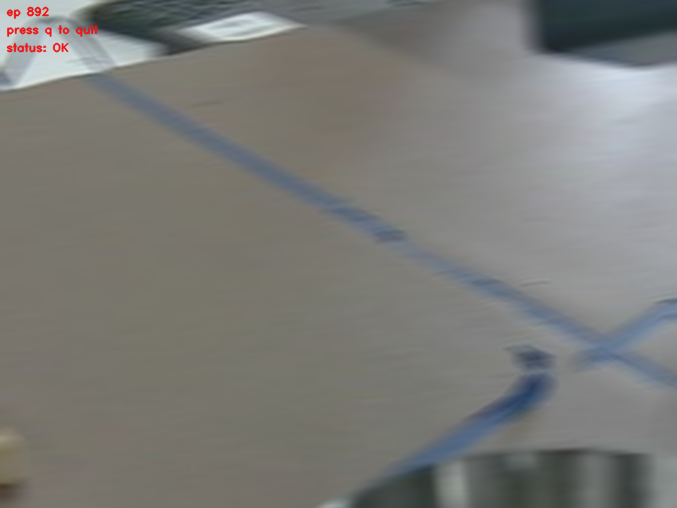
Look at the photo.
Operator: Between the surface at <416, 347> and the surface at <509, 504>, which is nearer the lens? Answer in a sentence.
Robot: The surface at <509, 504> is nearer.
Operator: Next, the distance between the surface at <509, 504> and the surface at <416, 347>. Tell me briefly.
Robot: Roughly 0.312 m.
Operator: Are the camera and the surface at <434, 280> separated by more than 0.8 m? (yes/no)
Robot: No
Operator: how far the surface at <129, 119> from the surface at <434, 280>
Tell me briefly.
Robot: 0.238 m
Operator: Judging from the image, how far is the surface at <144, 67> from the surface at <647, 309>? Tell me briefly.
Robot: Roughly 0.381 m in a straight line.
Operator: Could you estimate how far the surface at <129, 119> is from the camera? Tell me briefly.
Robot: 0.716 m from the camera.
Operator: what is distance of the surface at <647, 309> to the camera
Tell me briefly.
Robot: About 0.562 m from the camera.
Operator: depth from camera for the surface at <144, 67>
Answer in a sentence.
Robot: Its depth is about 0.787 m.
